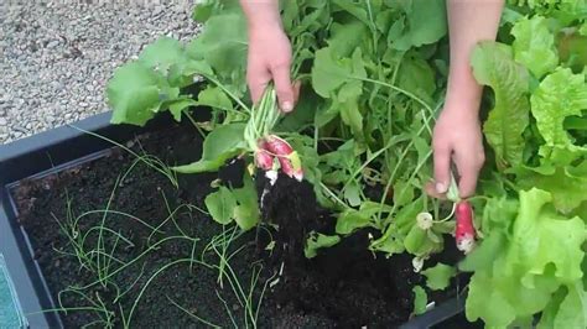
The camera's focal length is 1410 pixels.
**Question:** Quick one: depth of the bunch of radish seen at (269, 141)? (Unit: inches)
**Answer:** 72.2 in

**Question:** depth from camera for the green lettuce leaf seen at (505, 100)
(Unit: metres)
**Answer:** 1.767 m

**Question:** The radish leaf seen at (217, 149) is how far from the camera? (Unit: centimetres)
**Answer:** 191.4 cm

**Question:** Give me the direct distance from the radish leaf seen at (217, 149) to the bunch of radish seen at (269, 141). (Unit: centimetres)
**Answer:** 10.9 cm

